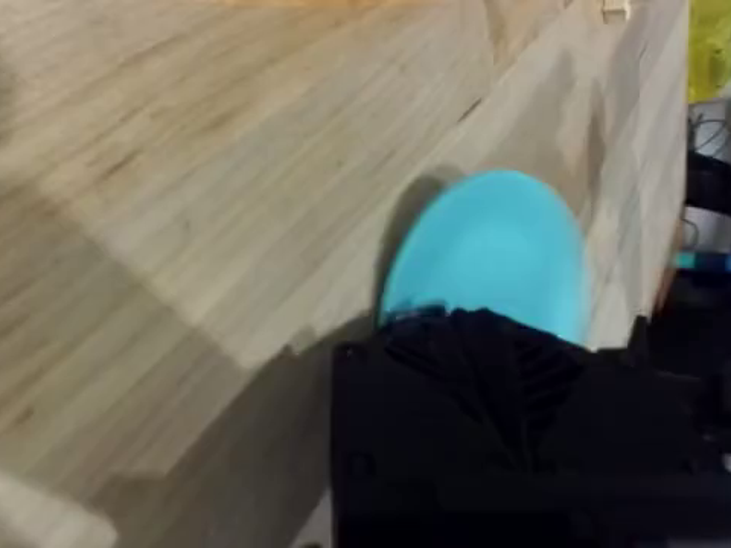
How much farther away does pixel (171, 349) sit than pixel (57, 379)?
A) 0.022 m
B) 0.005 m
C) 0.010 m
D) 0.048 m
A
Pixel (207, 328) is how far from the camera?
A) 0.131 m
B) 0.238 m
A
Say whether pixel (253, 484) sits closer to the lens than pixel (31, 194) does.
A) Yes
B) No
B
Depth ordering question: pixel (582, 75) in front of pixel (689, 181) relative to the camera?
A) No
B) Yes
B
